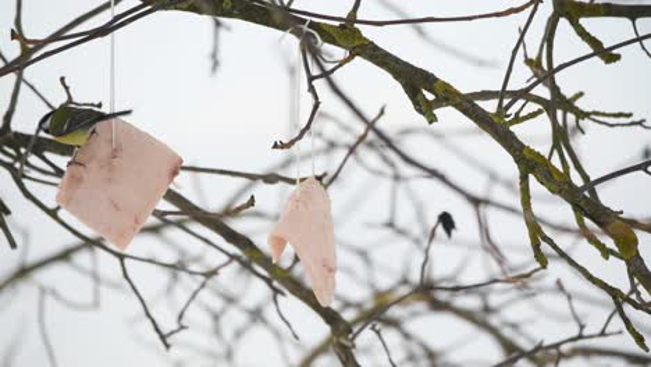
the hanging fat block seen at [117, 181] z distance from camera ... 1.87 metres
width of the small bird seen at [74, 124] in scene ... 0.06 metres
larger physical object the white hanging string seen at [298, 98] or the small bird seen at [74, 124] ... The white hanging string
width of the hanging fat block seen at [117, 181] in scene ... 0.14 metres
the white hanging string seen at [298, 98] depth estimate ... 2.00 metres
